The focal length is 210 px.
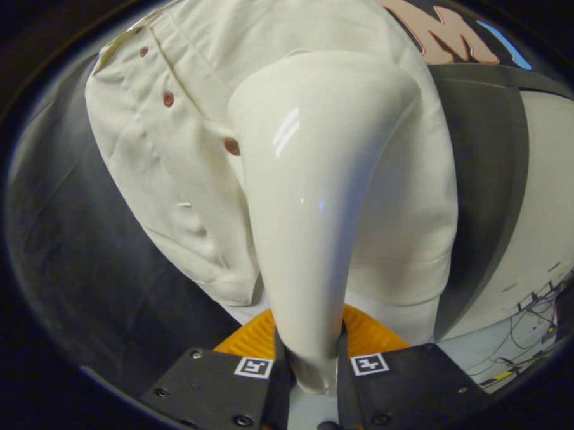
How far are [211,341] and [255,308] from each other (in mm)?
438

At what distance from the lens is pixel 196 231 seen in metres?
0.225

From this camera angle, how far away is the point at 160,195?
0.209 metres

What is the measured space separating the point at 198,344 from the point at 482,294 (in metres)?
0.751

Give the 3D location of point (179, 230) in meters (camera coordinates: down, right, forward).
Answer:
(0.021, -0.137, 0.237)

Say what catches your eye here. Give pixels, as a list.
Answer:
- glossy cream plastic steamer handle [309,208]

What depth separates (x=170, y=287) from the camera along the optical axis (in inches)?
18.57

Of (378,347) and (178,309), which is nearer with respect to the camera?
(378,347)

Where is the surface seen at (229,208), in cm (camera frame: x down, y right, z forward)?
(-0.7, -5.3, 18.5)

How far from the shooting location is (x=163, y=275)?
18.10 inches

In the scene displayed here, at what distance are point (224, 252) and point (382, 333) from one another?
183 mm

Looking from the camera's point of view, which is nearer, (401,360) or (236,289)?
(401,360)

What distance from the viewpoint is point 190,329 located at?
497 millimetres

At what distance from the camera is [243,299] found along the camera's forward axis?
26.0cm

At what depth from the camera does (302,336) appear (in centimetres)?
8.4

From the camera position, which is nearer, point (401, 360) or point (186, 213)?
point (401, 360)

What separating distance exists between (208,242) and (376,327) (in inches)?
7.79

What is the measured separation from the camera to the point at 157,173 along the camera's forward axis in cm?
19.1
